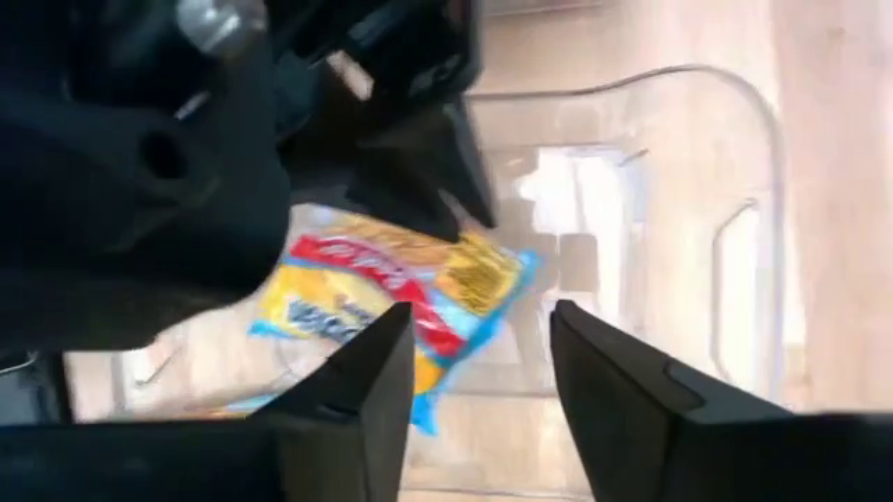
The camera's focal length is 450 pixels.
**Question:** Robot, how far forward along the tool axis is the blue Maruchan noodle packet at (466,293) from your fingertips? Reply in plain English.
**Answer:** For the fingertips to be even with the blue Maruchan noodle packet at (466,293), the arm must advance 107 millimeters.

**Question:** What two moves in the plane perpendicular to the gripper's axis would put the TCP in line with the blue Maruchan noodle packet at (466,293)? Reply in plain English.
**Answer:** In the end effector's frame, pointing the fingers straight at the blue Maruchan noodle packet at (466,293) calls for a shift of 1 millimeter left and 42 millimeters down.

